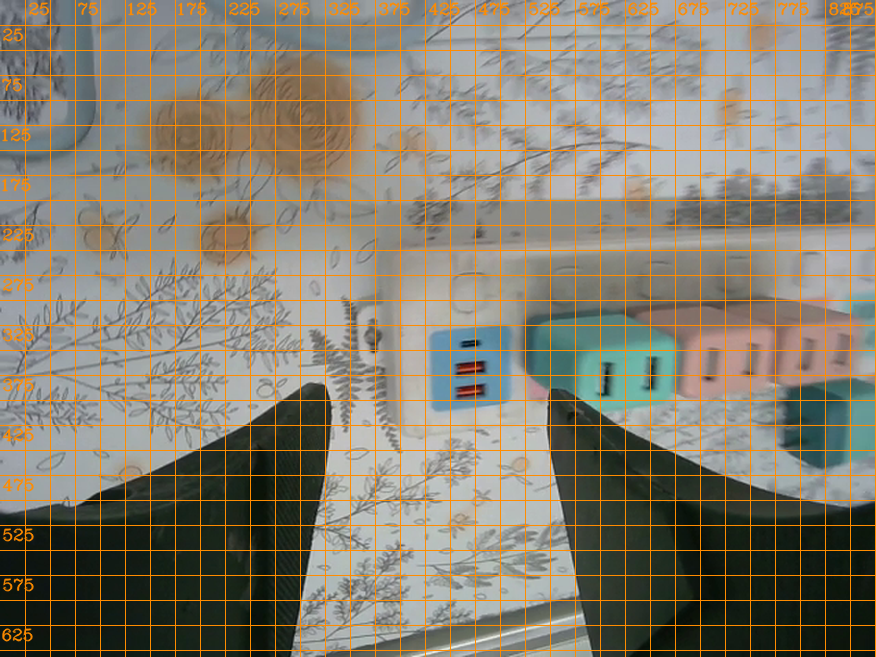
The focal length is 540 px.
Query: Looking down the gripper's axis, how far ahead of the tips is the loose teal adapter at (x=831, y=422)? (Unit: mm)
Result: around 67 mm
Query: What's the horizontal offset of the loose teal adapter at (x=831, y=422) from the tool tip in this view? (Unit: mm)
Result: 213 mm right
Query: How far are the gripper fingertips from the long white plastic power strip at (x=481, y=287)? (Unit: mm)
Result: around 74 mm
